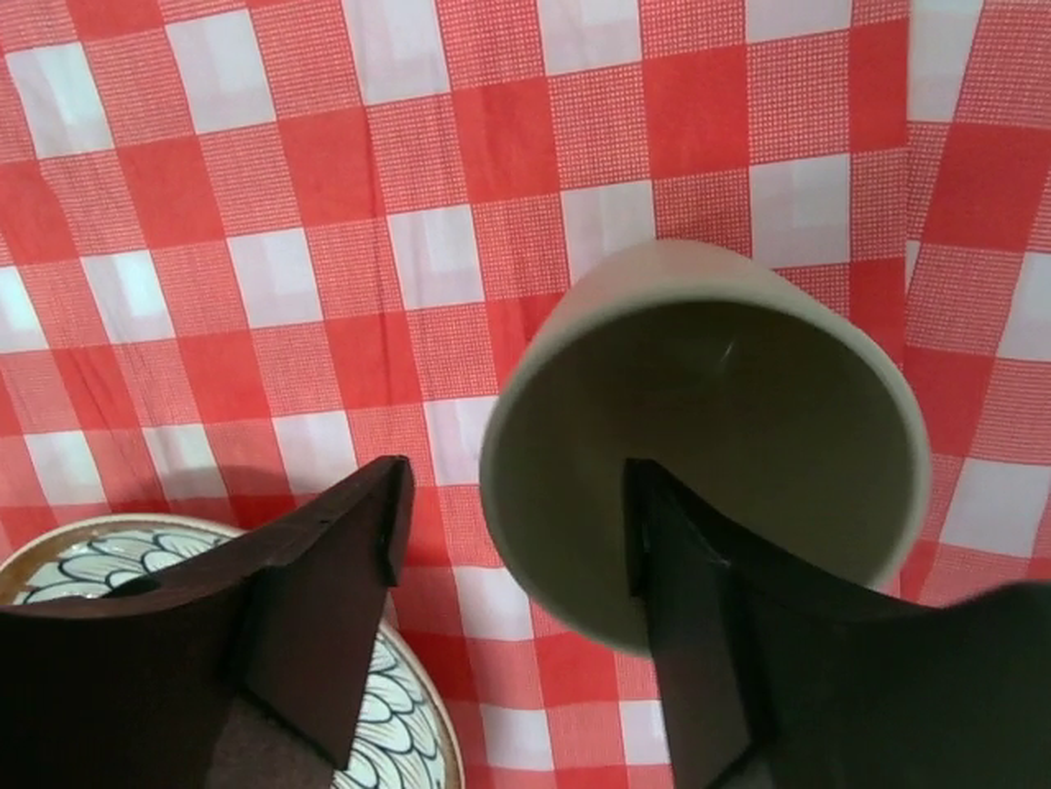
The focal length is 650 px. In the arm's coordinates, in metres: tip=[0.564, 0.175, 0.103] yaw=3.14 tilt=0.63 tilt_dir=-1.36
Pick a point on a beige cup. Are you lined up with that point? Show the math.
Beige cup: pixel (680, 357)
Where the gripper would land if it went straight down: (514, 472)
Error right in the picture ≈ 0.040 m
Error up in the picture ≈ 0.015 m
Picture right, in the arm's axes = (cos(yaw), sin(yaw)) = (cos(3.14), sin(3.14)) = (-1.000, 0.002)
Picture up, in the arm's axes = (-sin(yaw), cos(yaw)) = (-0.002, -1.000)
Move = error right × picture right + error up × picture up = 0.040 × (-1.000, 0.002) + 0.015 × (-0.002, -1.000) = (-0.040, -0.015) m
Goal = tip + move = (0.564, 0.175) + (-0.040, -0.015) = (0.524, 0.160) m
Distance to move = √((-0.040)² + (-0.015)²) = 0.043 m
Lined up (within 0.02 m)? 0.043 ≥ 0.02, so no
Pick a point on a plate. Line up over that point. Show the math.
Plate: pixel (406, 748)
Where the gripper would land if it went straight down: (514, 472)
Error right in the picture ≈ -0.062 m
Error up in the picture ≈ -0.153 m
Picture right, in the arm's axes = (cos(yaw), sin(yaw)) = (cos(3.14), sin(3.14)) = (-1.000, 0.002)
Picture up, in the arm's axes = (-sin(yaw), cos(yaw)) = (-0.002, -1.000)
Move = error right × picture right + error up × picture up = -0.062 × (-1.000, 0.002) + (-0.153) × (-0.002, -1.000) = (0.062, 0.153) m
Goal = tip + move = (0.564, 0.175) + (0.062, 0.153) = (0.626, 0.328) m
Distance to move = √(0.062² + 0.153²) = 0.165 m
Lined up before moving (within 0.02 m)? 0.165 ≥ 0.02, so no
